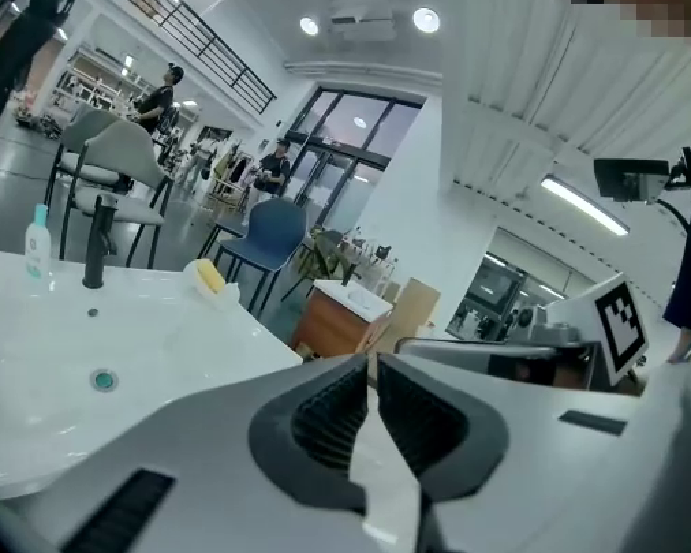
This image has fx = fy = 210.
Find the distance between the spot at 309,88 and the camera.
Looks like 4.37 meters.
Give the depth of the small yellow block at 209,277 relative to the camera.
It's 0.49 meters away.
From where this photo was taken, how far away is the spot at 297,112?
Approximately 4.65 meters.
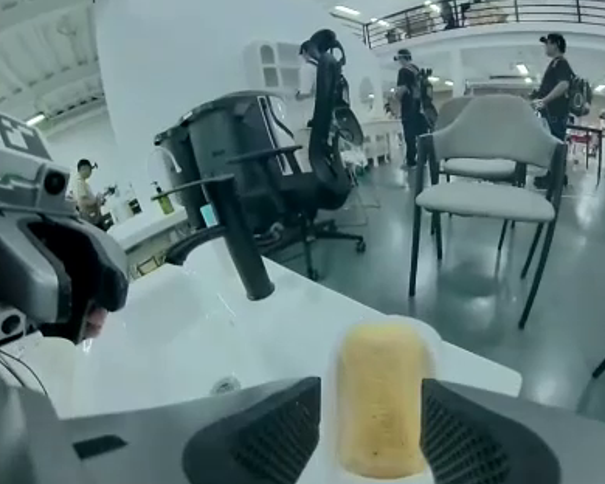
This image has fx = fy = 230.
Find the distance between the spot at 477,371 and the camera.
Looks like 0.15 meters.
Give the depth of the soap at 379,394 relative to the camera.
It's 0.11 meters away.
From where this photo was taken, how far away is the spot at 407,273?
Approximately 1.03 meters.
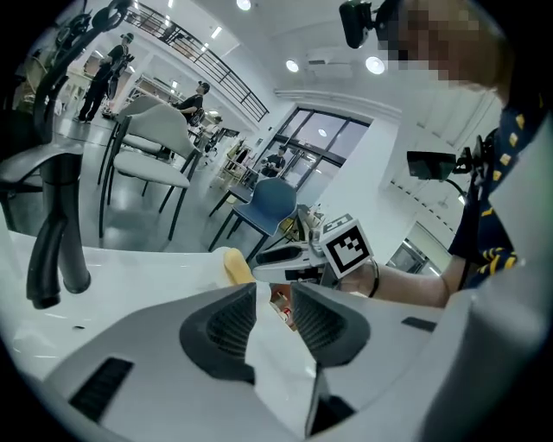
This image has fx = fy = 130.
Find the distance between the soap at 236,264 and the camera.
Looks like 0.24 meters.
Give the depth of the spot at 332,121 relative to the camera.
It's 3.91 meters away.
From where this photo was taken, how far away is the spot at 249,137?
Approximately 5.33 meters.
